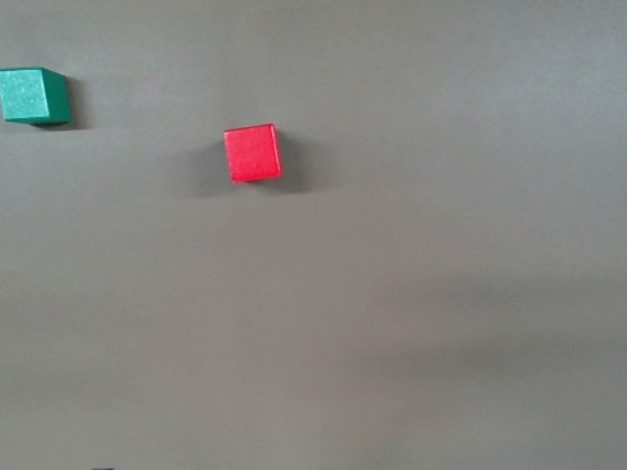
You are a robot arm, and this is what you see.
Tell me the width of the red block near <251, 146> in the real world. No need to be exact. Looks like 51 millimetres.
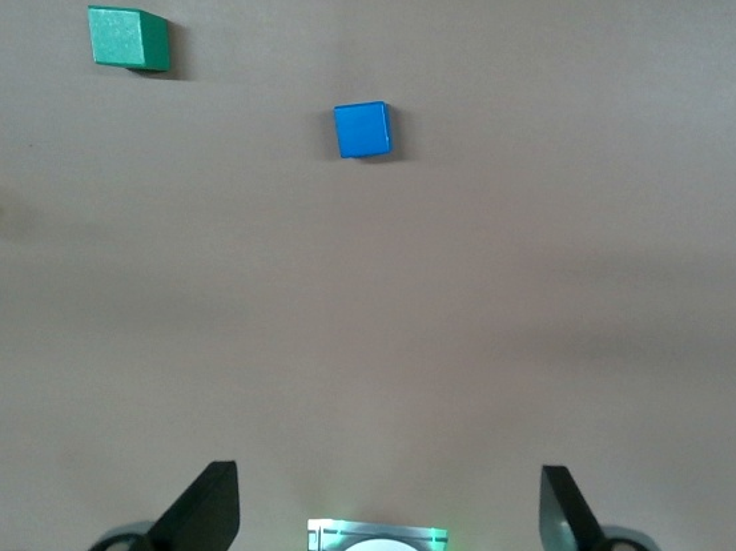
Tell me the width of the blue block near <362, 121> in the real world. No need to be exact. Looks like 53 millimetres.
